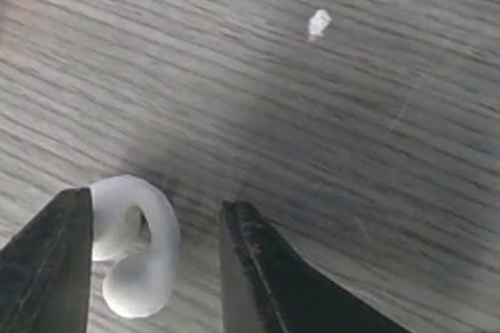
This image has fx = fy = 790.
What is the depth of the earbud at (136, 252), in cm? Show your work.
Physical size ≈ 2.9 cm
Edges: (134, 176), (138, 317)
Apparent size = √((138 − 134)² + (317 − 176)²) = 141 px
Distance from the camera = focal length × physical size ÷ apparent size = 790 × 2.9 ÷ 141 = 16.2 cm
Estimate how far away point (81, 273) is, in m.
0.13
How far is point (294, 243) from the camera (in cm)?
14.8
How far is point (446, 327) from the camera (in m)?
0.14
